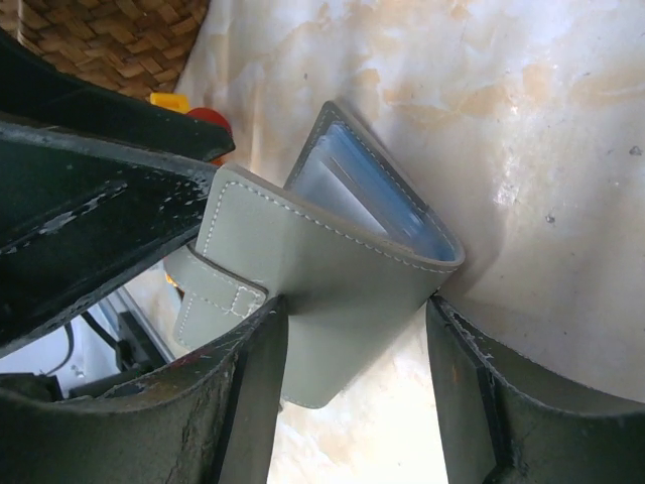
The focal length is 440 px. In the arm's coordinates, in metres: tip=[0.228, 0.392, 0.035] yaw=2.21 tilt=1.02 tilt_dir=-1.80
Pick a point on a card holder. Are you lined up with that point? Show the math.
Card holder: at (336, 241)
Going straight down, the gripper lands at: (358, 305)
Gap right in the picture: about 0.007 m, ignoring height (the point only appears left of the landing spot because of the viewpoint)
Gap up in the picture: about 0.025 m
Picture right, in the arm's axes = (cos(yaw), sin(yaw)) = (cos(2.21), sin(2.21)) = (-0.597, 0.803)
Picture up, in the arm's axes = (-sin(yaw), cos(yaw)) = (-0.803, -0.597)
Move = gap right * picture right + gap up * picture up = 0.007 * (-0.597, 0.803) + 0.025 * (-0.803, -0.597) = (-0.024, -0.009) m
New position = tip + move = (0.228, 0.392) + (-0.024, -0.009) = (0.204, 0.383) m
Distance to move = sqrt((-0.024)^2 + (-0.009)^2) = 0.026 m
Lined up (within 0.02 m)? 0.026 >= 0.02, so no
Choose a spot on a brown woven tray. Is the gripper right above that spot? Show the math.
Brown woven tray: at (119, 42)
Going straight down, the gripper lands at: (358, 305)
Gap right in the picture: about -0.155 m
Gap up in the picture: about 0.110 m
Picture right, in the arm's axes = (cos(yaw), sin(yaw)) = (cos(2.21), sin(2.21)) = (-0.597, 0.803)
Picture up, in the arm's axes = (-sin(yaw), cos(yaw)) = (-0.803, -0.597)
Move = gap right * picture right + gap up * picture up = -0.155 * (-0.597, 0.803) + 0.110 * (-0.803, -0.597) = (0.004, -0.190) m
New position = tip + move = (0.228, 0.392) + (0.004, -0.190) = (0.232, 0.202) m
Distance to move = sqrt(0.004^2 + (-0.190)^2) = 0.190 m
Lined up (within 0.02 m)? 0.190 >= 0.02, so no
